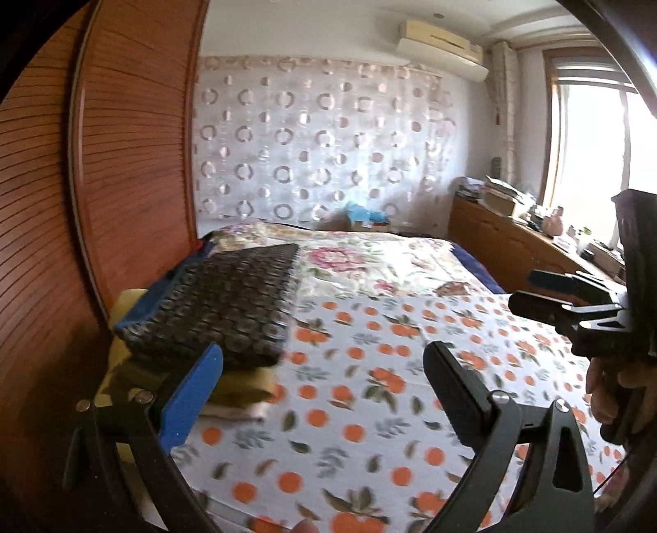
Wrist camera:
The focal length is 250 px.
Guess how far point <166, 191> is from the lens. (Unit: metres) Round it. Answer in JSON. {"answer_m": 0.84}
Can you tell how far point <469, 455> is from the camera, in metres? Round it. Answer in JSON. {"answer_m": 0.18}
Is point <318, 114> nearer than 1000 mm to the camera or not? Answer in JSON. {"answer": false}
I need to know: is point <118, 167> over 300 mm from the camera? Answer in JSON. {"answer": true}
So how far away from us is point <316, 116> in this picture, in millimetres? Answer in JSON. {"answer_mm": 1722}
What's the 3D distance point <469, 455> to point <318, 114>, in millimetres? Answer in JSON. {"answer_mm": 2130}
